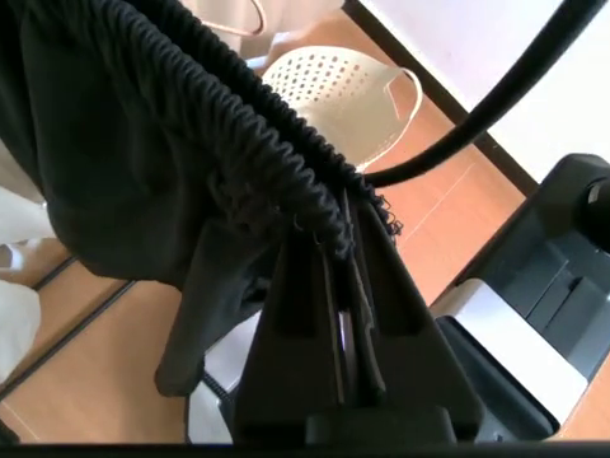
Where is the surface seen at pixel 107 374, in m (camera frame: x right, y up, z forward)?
(-0.536, -0.395, 1.115)

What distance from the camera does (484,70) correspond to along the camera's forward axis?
1357 mm

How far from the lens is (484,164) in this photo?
1.535 m

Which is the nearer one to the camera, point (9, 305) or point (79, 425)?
point (9, 305)

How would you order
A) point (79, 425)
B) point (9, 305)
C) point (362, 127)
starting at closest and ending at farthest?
point (9, 305) → point (79, 425) → point (362, 127)

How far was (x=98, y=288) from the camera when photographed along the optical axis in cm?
115.5

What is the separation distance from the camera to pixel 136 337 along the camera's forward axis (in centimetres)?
115.1

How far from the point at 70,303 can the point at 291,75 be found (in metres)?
0.887

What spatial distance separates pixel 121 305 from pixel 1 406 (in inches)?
14.63

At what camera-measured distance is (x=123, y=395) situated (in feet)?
3.645

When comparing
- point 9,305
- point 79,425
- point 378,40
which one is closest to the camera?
point 9,305

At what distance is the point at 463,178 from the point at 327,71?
643mm

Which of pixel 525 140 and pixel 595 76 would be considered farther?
pixel 525 140

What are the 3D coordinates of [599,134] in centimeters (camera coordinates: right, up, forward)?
(87.8, 28.3, 124.3)

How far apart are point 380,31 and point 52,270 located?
1.344m

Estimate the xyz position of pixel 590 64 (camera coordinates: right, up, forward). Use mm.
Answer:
(775, 448, 1131)

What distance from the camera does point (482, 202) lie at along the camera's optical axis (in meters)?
1.491

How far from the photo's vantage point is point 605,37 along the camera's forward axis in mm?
1064

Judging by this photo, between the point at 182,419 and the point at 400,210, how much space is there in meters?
0.924

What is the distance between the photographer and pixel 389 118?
1.177 meters

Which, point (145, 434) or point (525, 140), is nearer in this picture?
point (145, 434)

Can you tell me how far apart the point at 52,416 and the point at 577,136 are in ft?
5.613

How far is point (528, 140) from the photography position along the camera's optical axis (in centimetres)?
143.1
